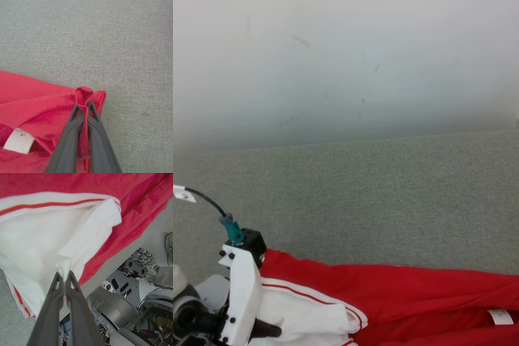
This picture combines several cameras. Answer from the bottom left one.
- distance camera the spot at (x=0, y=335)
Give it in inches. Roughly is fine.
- Roughly 5 in.
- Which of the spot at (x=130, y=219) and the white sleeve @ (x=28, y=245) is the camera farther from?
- That would be the spot at (x=130, y=219).
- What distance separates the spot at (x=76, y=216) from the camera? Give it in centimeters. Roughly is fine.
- About 15 cm.
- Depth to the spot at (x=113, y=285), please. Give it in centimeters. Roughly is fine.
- Around 53 cm.
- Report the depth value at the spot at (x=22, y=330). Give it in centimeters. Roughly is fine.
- It's 15 cm away.
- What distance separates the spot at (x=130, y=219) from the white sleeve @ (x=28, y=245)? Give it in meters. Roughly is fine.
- Around 0.16 m, point to point.
